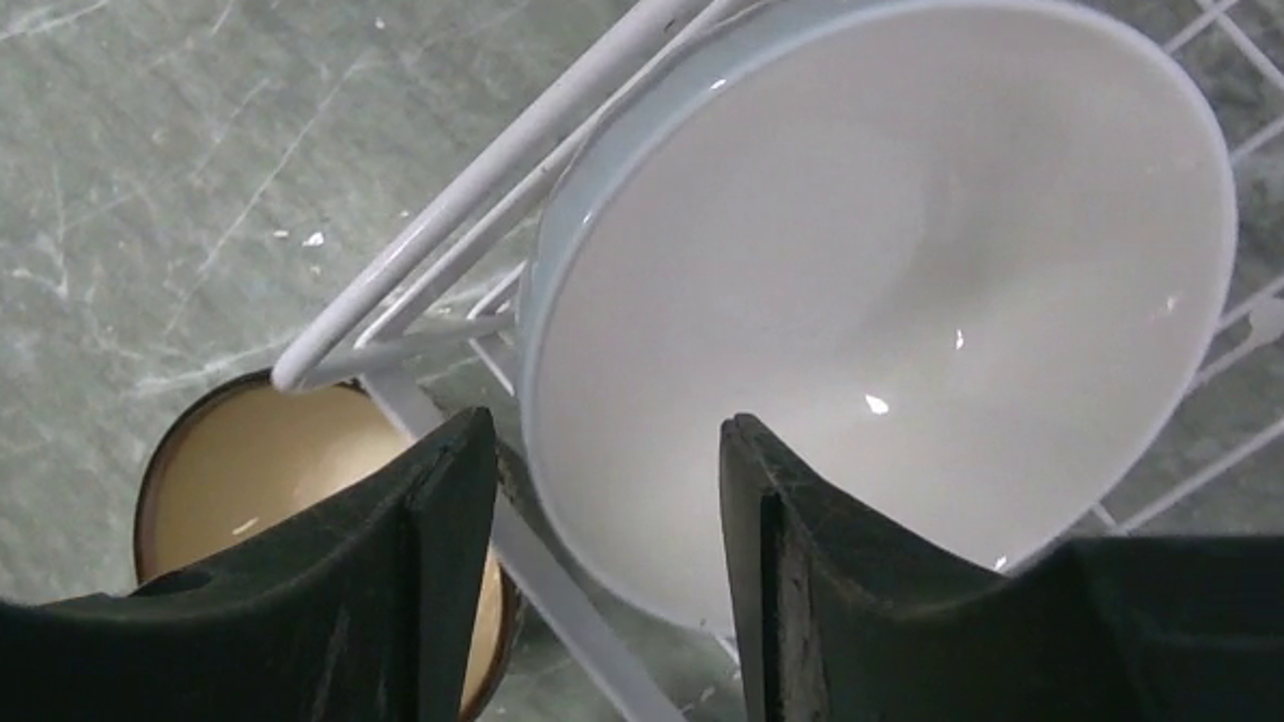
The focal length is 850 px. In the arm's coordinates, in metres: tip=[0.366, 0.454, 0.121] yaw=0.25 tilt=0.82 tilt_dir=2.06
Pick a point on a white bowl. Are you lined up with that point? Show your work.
White bowl: pixel (946, 330)
Where the gripper would land if lowered vertically: (621, 419)
Gap right in the image ≈ 0.057 m
Gap up in the image ≈ 0.014 m
Image right, in the arm's axes = (cos(yaw), sin(yaw)) = (cos(0.25), sin(0.25)) = (0.969, 0.247)
Image up, in the arm's axes = (-sin(yaw), cos(yaw)) = (-0.247, 0.969)
Move = gap right × image right + gap up × image up = 0.057 × (0.969, 0.247) + 0.014 × (-0.247, 0.969) = (0.052, 0.028) m
New position = tip + move = (0.366, 0.454) + (0.052, 0.028) = (0.418, 0.482) m
Length of the move = √(0.052² + 0.028²) = 0.059 m
Lined up (within 0.02 m)? 0.059 ≥ 0.02, so no
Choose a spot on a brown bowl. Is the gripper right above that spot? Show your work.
Brown bowl: pixel (257, 453)
Where the gripper would land if lowered vertically: (621, 419)
Gap right in the image ≈ -0.131 m
Gap up in the image ≈ -0.033 m
Image right, in the arm's axes = (cos(yaw), sin(yaw)) = (cos(0.25), sin(0.25)) = (0.969, 0.247)
Image up, in the arm's axes = (-sin(yaw), cos(yaw)) = (-0.247, 0.969)
Move = gap right × image right + gap up × image up = -0.131 × (0.969, 0.247) + (-0.033) × (-0.247, 0.969) = (-0.119, -0.064) m
New position = tip + move = (0.366, 0.454) + (-0.119, -0.064) = (0.247, 0.390) m
Length of the move = √((-0.119)² + (-0.064)²) = 0.135 m
Lined up (within 0.02 m)? 0.135 ≥ 0.02, so no
